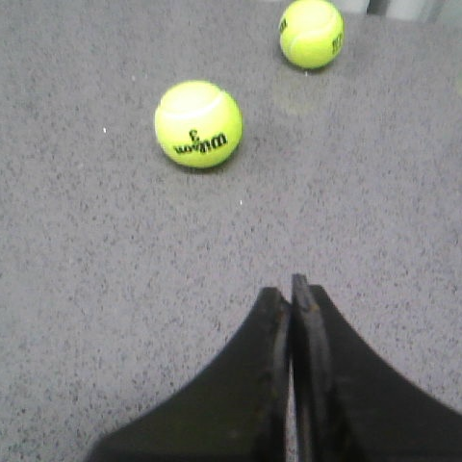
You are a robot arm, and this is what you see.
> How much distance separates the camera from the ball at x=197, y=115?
About 340 mm from the camera.
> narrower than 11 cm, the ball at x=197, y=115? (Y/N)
Y.
